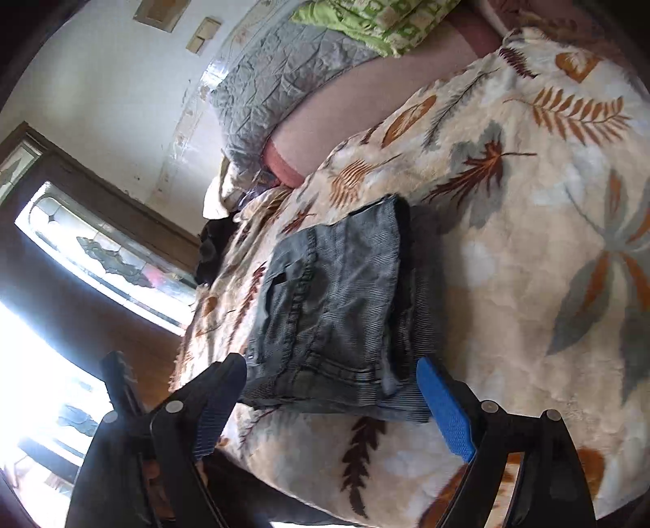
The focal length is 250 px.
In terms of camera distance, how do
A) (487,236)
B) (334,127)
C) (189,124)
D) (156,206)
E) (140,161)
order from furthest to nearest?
(156,206) > (140,161) > (189,124) > (334,127) > (487,236)

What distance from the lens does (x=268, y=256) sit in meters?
0.557

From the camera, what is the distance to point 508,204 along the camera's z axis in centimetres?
16.2

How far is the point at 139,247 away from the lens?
1.108m

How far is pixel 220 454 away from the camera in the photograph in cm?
32.8

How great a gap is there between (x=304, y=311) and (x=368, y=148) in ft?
1.229

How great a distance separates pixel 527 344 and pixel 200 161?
1358 millimetres

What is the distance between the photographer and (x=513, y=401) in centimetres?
10.2

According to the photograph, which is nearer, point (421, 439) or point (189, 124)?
point (421, 439)

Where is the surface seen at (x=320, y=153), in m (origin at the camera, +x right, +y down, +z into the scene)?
(-0.025, -0.378, 0.638)

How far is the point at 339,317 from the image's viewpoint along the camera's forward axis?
0.650 ft

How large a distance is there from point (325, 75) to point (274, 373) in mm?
668

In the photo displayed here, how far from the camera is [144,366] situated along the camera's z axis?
0.947 m

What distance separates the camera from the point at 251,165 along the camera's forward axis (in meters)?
0.745

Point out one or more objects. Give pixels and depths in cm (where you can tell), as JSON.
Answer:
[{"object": "pants", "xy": [337, 309], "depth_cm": 20.4}, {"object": "window", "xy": [102, 252]}]

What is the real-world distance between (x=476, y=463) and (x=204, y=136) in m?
1.287

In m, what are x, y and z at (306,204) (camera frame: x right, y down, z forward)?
(-0.052, -0.185, 0.540)

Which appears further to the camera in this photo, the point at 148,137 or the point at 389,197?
the point at 148,137
